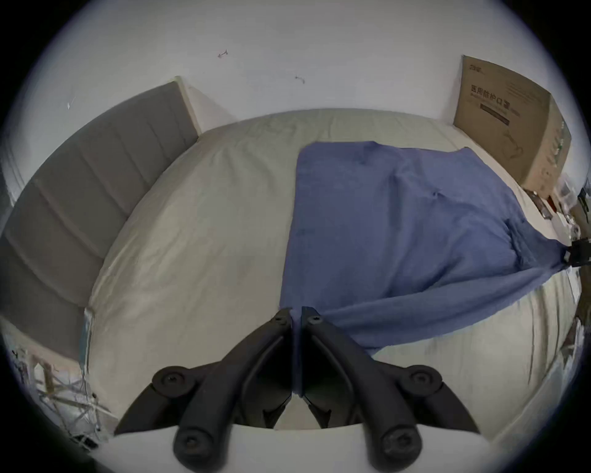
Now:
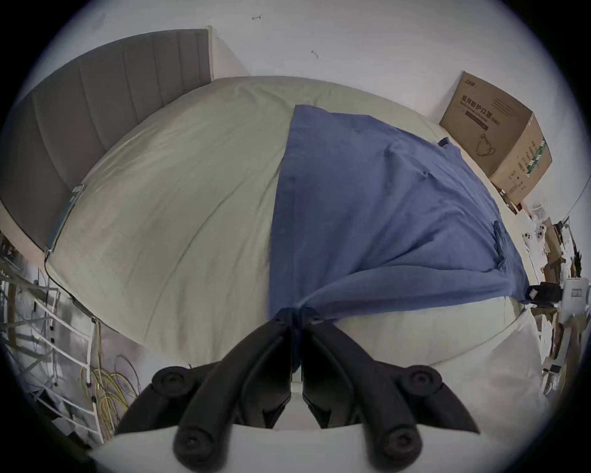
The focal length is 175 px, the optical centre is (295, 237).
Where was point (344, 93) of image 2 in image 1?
[346, 124]
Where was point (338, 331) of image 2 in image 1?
on the gripper
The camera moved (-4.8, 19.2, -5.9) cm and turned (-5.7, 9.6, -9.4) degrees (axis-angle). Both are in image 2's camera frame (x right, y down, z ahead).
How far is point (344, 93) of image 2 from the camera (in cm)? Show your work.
Same point in image 1: (346, 124)
Lens distortion: too large to triangulate
Depth by eye ~ 56.0 cm
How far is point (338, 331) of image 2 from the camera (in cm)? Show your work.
Same point in image 1: it moves with the camera, so can't triangulate
Depth by eye ~ 7.8 cm
